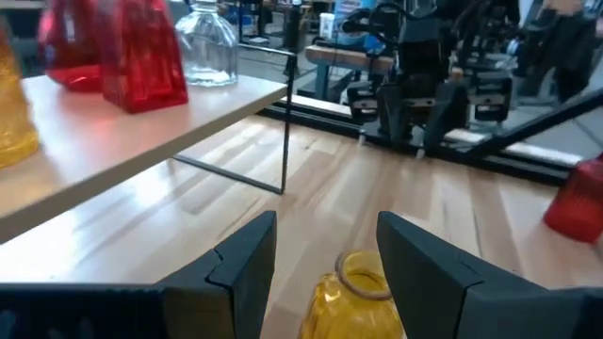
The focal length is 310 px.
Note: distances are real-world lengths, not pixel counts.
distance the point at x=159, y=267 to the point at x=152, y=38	20.2 cm.
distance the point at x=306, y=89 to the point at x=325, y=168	193.8 cm.
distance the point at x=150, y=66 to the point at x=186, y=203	19.1 cm.
